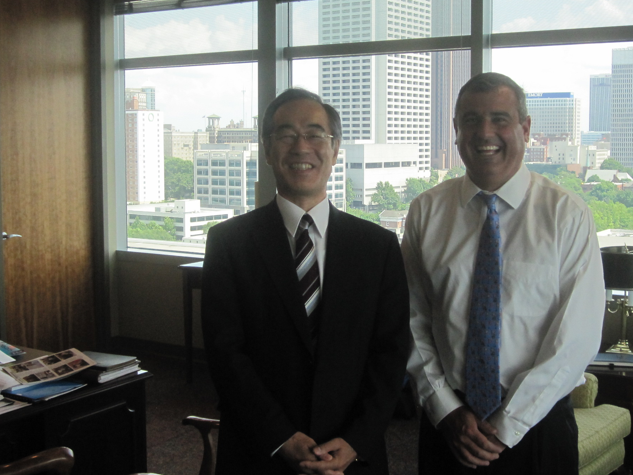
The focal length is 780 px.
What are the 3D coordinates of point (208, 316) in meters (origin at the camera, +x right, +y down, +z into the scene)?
(-0.25, 0.19, 1.85)

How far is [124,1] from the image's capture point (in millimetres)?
6171

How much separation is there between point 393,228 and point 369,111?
831mm

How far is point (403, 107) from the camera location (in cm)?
525

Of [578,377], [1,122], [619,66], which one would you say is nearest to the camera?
[578,377]

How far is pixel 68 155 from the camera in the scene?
238 inches

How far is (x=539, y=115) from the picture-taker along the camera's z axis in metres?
4.79

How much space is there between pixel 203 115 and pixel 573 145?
287 cm

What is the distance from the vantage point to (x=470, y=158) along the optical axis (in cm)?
195

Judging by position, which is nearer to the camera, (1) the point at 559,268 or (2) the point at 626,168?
(1) the point at 559,268

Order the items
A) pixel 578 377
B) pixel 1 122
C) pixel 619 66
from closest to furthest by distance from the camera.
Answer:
pixel 578 377, pixel 619 66, pixel 1 122

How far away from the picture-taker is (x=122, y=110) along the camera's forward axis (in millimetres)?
6385

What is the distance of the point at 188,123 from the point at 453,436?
4.73 meters

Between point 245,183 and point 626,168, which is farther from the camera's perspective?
point 245,183

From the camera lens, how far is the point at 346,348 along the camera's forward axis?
1825 mm

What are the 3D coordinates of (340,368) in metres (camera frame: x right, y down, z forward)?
(0.06, 0.30, 1.81)

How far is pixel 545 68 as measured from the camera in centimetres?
475

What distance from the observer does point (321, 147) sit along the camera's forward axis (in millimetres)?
1882

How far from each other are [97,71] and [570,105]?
364 cm

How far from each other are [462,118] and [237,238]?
646 millimetres

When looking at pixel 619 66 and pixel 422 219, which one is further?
pixel 619 66

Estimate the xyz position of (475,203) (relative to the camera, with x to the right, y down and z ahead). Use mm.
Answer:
(417, -88, 2017)

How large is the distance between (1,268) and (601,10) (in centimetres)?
424
